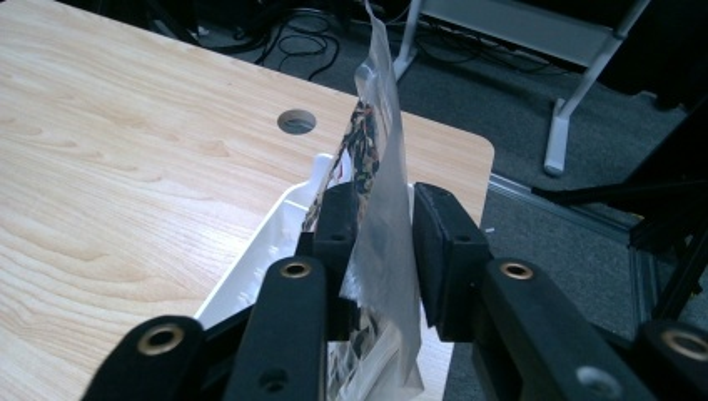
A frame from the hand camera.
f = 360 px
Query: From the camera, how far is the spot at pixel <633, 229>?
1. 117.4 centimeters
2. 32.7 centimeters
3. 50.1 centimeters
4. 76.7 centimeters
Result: 1
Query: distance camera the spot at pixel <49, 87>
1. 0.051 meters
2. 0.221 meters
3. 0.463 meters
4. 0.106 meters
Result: 3
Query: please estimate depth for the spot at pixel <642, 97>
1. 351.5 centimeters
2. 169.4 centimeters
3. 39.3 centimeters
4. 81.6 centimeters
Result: 2
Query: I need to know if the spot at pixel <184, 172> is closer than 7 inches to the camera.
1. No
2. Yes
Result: 1
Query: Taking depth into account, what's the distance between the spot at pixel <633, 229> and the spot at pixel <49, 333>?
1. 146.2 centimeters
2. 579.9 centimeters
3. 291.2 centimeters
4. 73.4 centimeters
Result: 1
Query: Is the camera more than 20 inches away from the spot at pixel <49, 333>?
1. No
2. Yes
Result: 1
